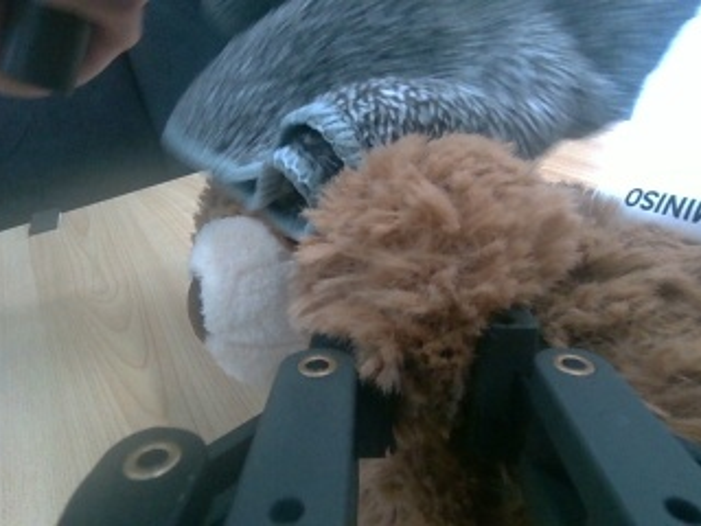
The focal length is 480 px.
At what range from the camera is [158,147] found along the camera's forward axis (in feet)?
3.630

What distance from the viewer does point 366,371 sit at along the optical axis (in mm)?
78

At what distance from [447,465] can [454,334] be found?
24 millimetres

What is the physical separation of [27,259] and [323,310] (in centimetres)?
37.0

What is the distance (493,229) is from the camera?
0.277 feet

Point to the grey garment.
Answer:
(393,77)

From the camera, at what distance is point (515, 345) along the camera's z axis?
7.6cm

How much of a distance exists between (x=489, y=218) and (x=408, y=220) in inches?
0.58

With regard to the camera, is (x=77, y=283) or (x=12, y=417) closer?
(x=12, y=417)

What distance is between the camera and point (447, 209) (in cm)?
8.5

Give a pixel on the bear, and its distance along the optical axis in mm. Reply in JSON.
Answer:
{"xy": [428, 242], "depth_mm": 85}

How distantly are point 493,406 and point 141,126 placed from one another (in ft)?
3.759

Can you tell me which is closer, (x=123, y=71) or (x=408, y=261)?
(x=408, y=261)

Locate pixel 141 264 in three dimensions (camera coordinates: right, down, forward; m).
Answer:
(-0.144, 0.001, 0.337)

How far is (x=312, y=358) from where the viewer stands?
0.076 metres

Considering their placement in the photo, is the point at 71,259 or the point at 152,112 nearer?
the point at 71,259

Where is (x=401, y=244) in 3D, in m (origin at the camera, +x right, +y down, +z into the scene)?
(0.009, -0.003, 0.086)

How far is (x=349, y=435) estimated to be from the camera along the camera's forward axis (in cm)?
5.8

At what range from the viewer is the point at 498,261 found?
0.275ft
